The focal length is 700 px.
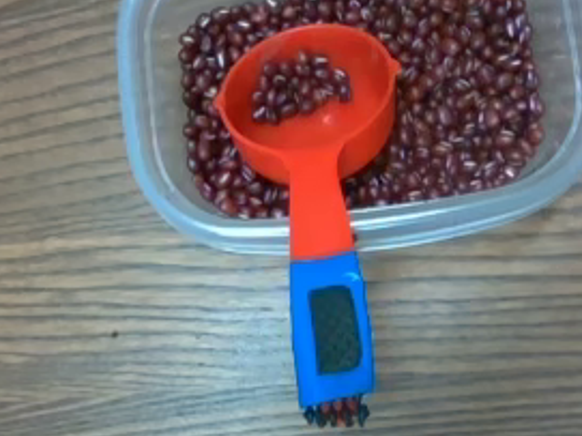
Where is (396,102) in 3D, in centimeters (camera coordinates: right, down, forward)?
(4.0, -4.4, 27.4)

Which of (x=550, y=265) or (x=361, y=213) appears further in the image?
(x=550, y=265)

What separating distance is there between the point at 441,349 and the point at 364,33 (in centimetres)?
13.0

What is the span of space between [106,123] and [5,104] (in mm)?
52

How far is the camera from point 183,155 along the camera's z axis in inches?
10.35

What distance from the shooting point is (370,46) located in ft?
0.879

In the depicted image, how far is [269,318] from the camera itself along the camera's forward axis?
29.9 centimetres

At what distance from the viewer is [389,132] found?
0.266m

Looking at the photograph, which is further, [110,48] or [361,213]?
[110,48]

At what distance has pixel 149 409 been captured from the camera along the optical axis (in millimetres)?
300

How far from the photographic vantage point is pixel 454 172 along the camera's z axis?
26.8cm

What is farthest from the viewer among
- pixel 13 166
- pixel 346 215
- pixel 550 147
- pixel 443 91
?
pixel 13 166

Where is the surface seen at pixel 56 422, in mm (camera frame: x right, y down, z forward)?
(-106, 92, 304)

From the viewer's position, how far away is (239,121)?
269mm

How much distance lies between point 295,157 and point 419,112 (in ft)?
0.211

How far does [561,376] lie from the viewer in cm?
28.2

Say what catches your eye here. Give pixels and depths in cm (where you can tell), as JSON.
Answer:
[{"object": "orange scoop", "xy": [310, 102], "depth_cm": 28.1}, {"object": "clear tub", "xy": [563, 18]}]

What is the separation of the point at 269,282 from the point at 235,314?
21 millimetres
